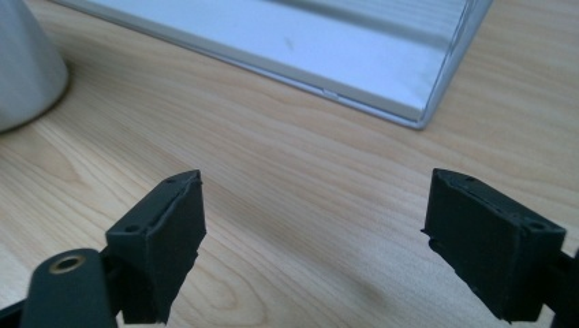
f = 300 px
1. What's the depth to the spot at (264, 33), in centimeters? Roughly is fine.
21 centimeters
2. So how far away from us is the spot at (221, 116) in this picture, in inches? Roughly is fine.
7 inches
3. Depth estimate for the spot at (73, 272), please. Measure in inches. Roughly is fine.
2 inches
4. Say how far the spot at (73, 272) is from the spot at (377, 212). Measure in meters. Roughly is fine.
0.12 meters
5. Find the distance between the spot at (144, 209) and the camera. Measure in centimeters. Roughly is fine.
7 centimeters
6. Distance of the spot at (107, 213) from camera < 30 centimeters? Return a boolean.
true
